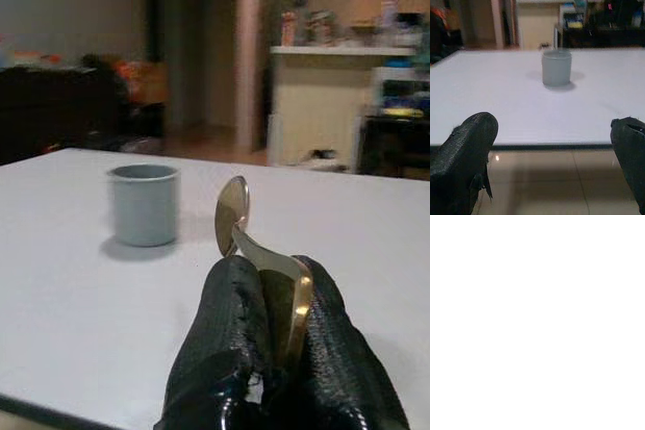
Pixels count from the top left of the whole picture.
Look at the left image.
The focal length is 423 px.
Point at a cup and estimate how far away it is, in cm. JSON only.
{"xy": [144, 205], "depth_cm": 43.2}
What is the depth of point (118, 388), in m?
0.26
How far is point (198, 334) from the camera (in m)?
0.07
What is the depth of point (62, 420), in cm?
24.0
